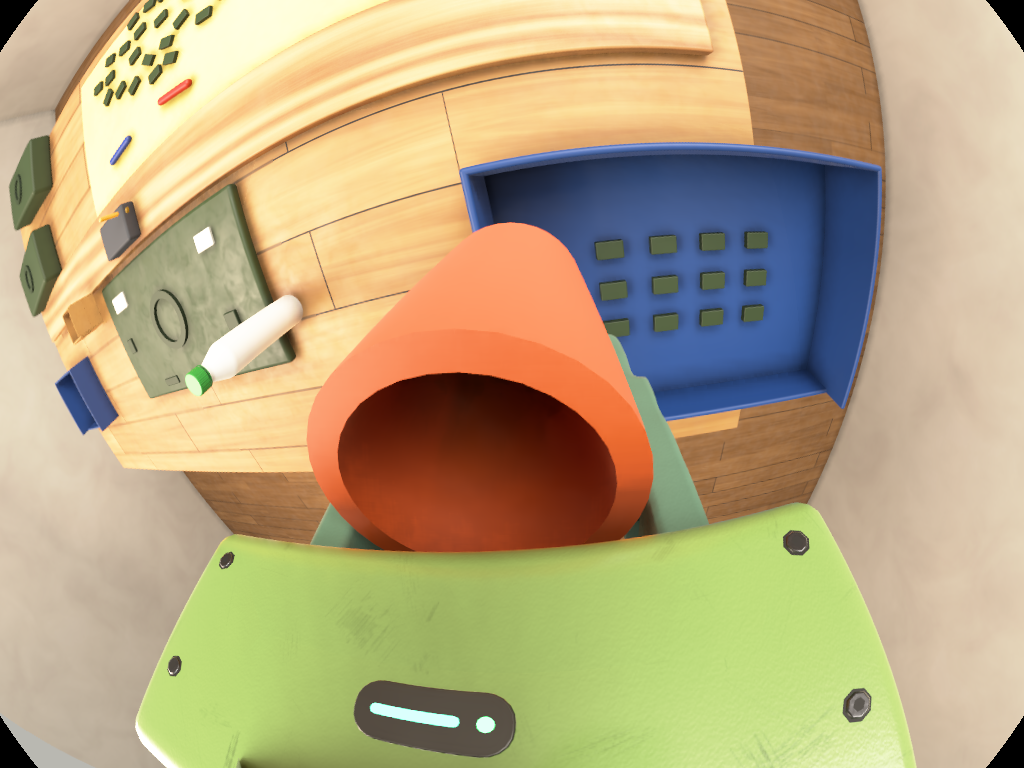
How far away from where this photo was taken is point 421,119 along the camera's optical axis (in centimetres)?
34.5

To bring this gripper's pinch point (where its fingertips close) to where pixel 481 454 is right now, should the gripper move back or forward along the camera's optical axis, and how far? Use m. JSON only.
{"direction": "back", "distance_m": 0.043}

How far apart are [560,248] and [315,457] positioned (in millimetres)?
102

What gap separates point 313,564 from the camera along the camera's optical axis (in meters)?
0.048

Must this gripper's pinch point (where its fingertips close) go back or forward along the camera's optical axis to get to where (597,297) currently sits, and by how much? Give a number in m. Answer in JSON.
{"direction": "forward", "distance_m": 0.300}

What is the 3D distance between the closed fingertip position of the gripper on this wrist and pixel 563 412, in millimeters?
46

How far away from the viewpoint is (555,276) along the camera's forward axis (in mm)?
77

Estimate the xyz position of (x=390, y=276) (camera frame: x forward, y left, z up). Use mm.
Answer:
(453, 160, 142)

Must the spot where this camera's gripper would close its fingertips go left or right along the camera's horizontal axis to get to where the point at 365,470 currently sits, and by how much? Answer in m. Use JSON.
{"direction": "left", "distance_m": 0.032}

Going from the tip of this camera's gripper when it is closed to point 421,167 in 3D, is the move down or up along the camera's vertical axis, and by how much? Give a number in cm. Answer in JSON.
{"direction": "up", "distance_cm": 24.9}

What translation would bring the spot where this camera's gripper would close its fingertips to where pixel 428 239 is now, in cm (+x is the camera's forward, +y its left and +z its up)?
(27.9, 10.6, 17.1)

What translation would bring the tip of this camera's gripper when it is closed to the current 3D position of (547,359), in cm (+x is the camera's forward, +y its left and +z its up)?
(-10.1, -0.2, -0.6)

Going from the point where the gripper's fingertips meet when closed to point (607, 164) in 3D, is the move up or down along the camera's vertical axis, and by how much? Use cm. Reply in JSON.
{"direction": "up", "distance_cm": 24.1}

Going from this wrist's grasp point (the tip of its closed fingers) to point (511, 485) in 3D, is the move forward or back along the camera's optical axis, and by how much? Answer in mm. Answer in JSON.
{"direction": "back", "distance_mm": 54}

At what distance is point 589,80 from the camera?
31.1cm

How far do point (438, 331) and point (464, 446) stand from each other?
0.064 metres

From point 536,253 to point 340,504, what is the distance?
7.4cm

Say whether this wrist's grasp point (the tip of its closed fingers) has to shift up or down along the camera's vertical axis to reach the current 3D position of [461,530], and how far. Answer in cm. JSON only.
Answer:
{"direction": "down", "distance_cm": 4.3}

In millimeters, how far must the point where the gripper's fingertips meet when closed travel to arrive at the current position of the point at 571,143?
344

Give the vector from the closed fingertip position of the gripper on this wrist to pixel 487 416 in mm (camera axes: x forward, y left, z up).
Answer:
(-28, 10, -19)
